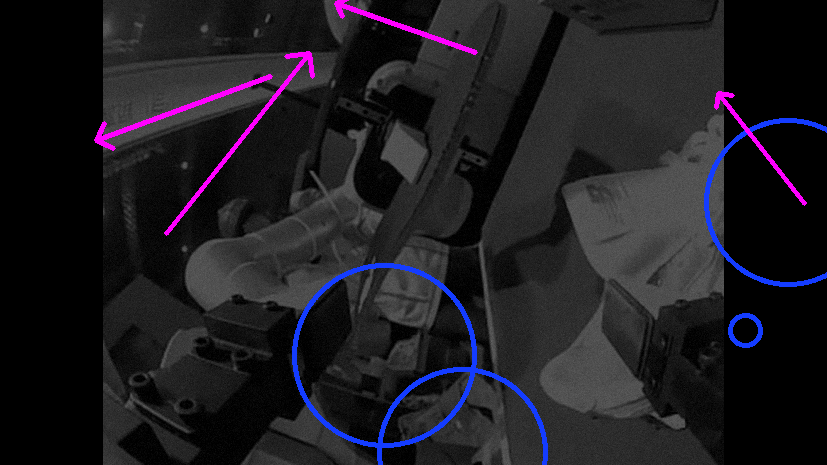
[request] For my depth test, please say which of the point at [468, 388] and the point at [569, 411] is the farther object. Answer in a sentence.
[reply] It's the point at [468, 388].
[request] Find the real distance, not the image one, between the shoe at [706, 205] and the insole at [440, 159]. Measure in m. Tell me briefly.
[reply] Best guess: 0.14 metres.
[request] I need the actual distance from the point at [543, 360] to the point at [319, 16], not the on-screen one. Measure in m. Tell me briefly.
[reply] Looks like 5.98 metres.
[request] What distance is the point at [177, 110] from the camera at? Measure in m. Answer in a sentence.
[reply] I'd estimate 4.51 metres.
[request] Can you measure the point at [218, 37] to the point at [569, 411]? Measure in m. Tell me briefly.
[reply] ~6.11 metres
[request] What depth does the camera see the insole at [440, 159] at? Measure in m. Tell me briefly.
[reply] About 0.18 metres from the camera.
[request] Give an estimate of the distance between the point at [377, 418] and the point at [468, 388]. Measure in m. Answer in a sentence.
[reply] My estimate is 0.72 metres.
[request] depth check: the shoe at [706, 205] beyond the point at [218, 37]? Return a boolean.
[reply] false
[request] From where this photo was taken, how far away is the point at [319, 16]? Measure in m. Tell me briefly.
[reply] About 4.91 metres.
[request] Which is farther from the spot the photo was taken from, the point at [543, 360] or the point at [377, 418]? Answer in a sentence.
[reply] The point at [377, 418] sits farther back.
